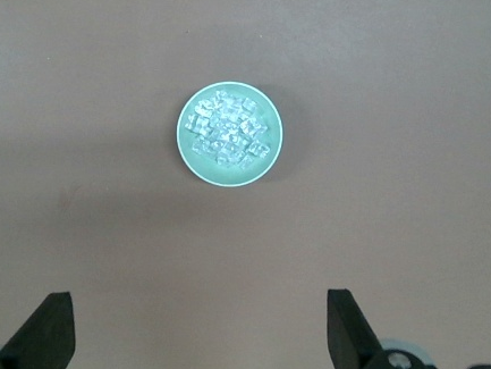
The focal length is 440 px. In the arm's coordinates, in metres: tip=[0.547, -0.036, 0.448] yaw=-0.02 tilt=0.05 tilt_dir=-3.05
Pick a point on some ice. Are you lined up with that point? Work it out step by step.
Ice: pixel (229, 132)
Where the gripper would land: (235, 144)
Gap right in the picture ~ -0.008 m
Gap up in the picture ~ 0.017 m
Picture right, in the arm's axes = (cos(yaw), sin(yaw)) = (cos(-0.02), sin(-0.02)) = (1.000, -0.020)
Picture up, in the arm's axes = (-sin(yaw), cos(yaw)) = (0.020, 1.000)
Move = gap right * picture right + gap up * picture up = -0.008 * (1.000, -0.020) + 0.017 * (0.020, 1.000) = (-0.008, 0.017) m
Goal = tip + move = (0.547, -0.036) + (-0.008, 0.017) = (0.539, -0.019) m
Length of the move = sqrt((-0.008)**2 + 0.017**2) = 0.019 m
Lined up (within 0.02 m)? 0.019 < 0.02, so yes
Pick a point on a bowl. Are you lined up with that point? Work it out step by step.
Bowl: pixel (187, 150)
Where the gripper would land: (235, 144)
Gap right in the picture ~ -0.063 m
Gap up in the picture ~ -0.006 m
Picture right, in the arm's axes = (cos(yaw), sin(yaw)) = (cos(-0.02), sin(-0.02)) = (1.000, -0.020)
Picture up, in the arm's axes = (-sin(yaw), cos(yaw)) = (0.020, 1.000)
Move = gap right * picture right + gap up * picture up = -0.063 * (1.000, -0.020) + (-0.006) * (0.020, 1.000) = (-0.063, -0.005) m
Goal = tip + move = (0.547, -0.036) + (-0.063, -0.005) = (0.484, -0.041) m
Length of the move = sqrt((-0.063)**2 + (-0.005)**2) = 0.063 m
Lined up (within 0.02 m)? 0.063 >= 0.02, so no
